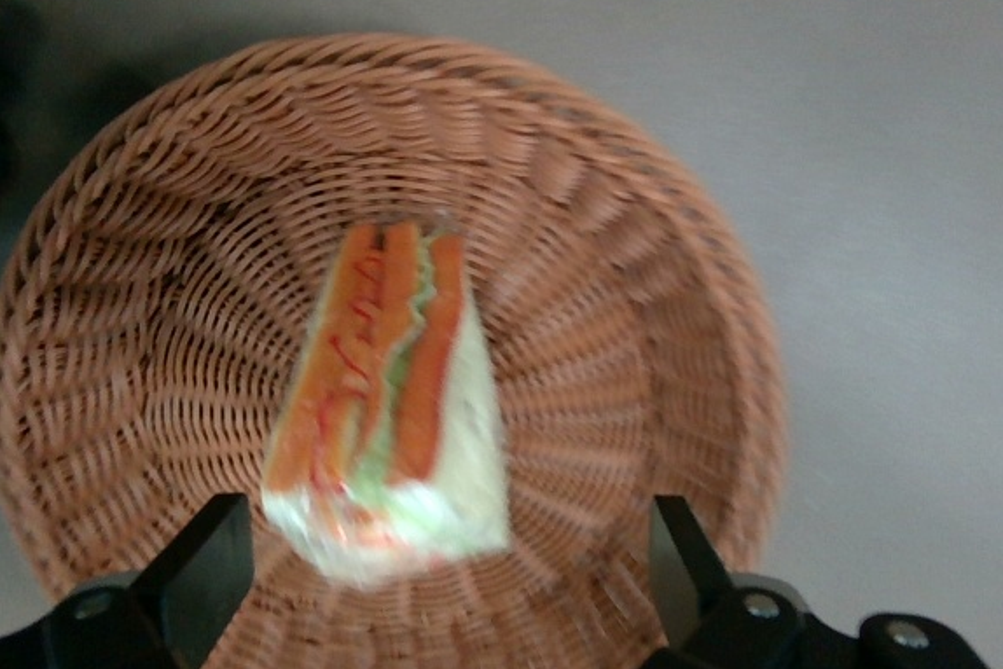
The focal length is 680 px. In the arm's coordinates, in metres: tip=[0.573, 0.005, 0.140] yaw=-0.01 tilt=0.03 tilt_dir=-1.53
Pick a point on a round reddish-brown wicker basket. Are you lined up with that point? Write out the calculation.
Round reddish-brown wicker basket: pixel (161, 282)
Where the gripper would land: (460, 472)
Error right in the image ~ -0.128 m
Error up in the image ~ 0.035 m
Image right, in the arm's axes = (cos(yaw), sin(yaw)) = (cos(-0.01), sin(-0.01)) = (1.000, -0.010)
Image up, in the arm's axes = (-sin(yaw), cos(yaw)) = (0.010, 1.000)
Move = error right * image right + error up * image up = -0.128 * (1.000, -0.010) + 0.035 * (0.010, 1.000) = (-0.128, 0.036) m
New position = tip + move = (0.573, 0.005) + (-0.128, 0.036) = (0.445, 0.041) m
Distance to move = sqrt((-0.128)**2 + 0.036**2) = 0.133 m
Lined up (within 0.02 m)? 0.133 >= 0.02, so no
